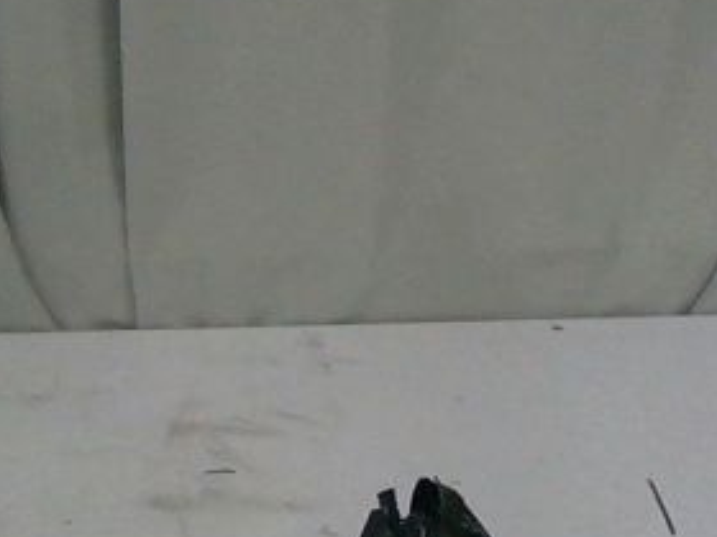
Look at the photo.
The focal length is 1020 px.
Input: In terms of distance to the camera, which is greater: the surface at x=426, y=528 or the surface at x=72, y=49? Answer in a sentence.
Output: I think the surface at x=72, y=49.
Input: What is the Euclidean distance between the surface at x=352, y=433 and the surface at x=147, y=208? Tell me briefly.
Output: ~160 mm
Input: Does the gap between the lens and the surface at x=175, y=44 exceed 900 mm? True or false?
Output: False
